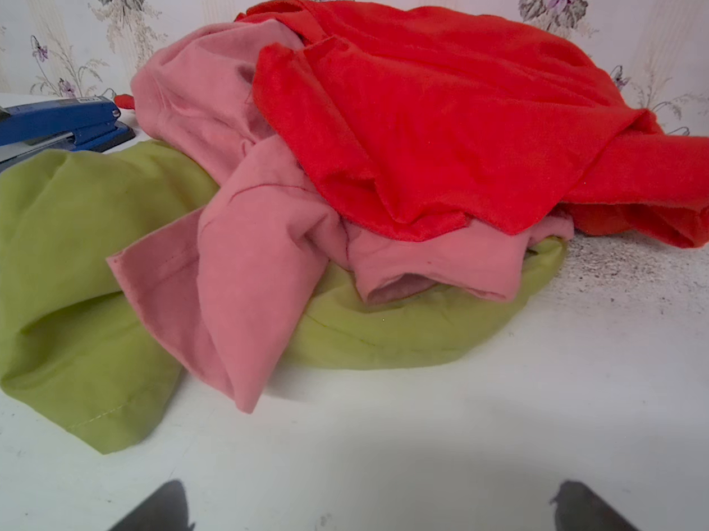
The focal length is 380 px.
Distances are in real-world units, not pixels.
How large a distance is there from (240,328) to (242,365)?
0.59 inches

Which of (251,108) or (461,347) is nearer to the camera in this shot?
(461,347)

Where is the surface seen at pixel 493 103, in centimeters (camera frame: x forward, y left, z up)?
(22.3, -8.2, 8.8)

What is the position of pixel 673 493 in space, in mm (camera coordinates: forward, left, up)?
(158, -141, -95)

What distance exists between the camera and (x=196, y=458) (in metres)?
0.179

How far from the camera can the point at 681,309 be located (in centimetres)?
22.5

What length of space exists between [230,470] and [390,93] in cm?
21.6

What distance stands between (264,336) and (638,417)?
18.7 centimetres

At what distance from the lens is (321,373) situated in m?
0.206

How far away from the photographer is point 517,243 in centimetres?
19.5

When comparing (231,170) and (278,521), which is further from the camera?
(231,170)

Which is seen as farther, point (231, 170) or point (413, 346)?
point (231, 170)

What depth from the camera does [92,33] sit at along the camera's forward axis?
46.6cm

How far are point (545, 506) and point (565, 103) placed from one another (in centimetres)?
20.8

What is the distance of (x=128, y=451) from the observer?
0.599ft

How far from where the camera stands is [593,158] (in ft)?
0.605

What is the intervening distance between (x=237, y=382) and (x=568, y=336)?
18.3cm

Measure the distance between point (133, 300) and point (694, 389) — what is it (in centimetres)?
28.1

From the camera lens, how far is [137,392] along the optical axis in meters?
0.180

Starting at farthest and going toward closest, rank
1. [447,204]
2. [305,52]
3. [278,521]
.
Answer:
[305,52]
[447,204]
[278,521]

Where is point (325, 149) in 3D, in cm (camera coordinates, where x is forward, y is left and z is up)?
(20.4, 1.5, 5.7)

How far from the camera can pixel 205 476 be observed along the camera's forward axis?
0.173 meters

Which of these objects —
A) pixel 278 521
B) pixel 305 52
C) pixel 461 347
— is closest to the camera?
pixel 278 521
